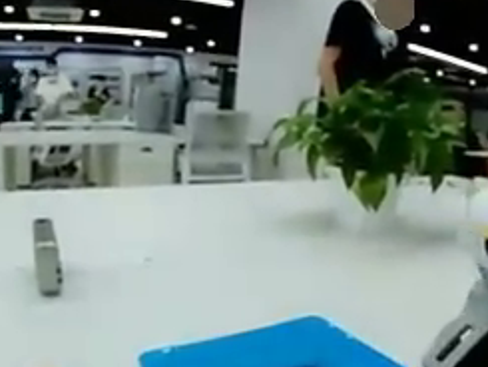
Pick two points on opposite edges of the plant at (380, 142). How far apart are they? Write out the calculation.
True size: about 33.1 cm
Endpoints: (307, 166), (460, 117)
Size in pixels = sqrt((460 - 307)^2 + (166 - 117)^2) = 161 px
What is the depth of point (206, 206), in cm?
96.4
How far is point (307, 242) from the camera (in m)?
0.76
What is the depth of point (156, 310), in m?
0.45
